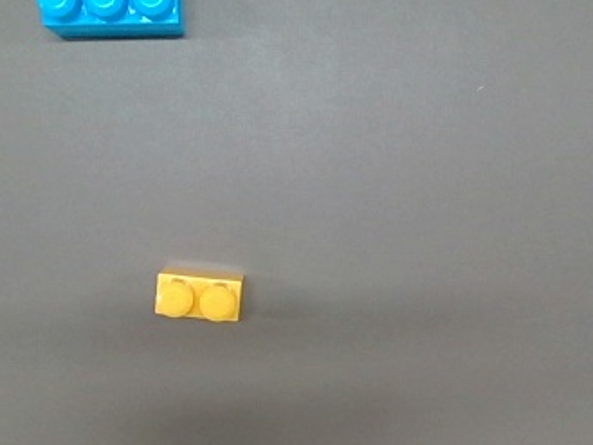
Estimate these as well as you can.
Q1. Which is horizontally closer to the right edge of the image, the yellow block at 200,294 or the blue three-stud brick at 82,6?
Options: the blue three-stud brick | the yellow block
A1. the yellow block

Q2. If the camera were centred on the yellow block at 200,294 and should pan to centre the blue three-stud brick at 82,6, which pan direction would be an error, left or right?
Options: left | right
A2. right

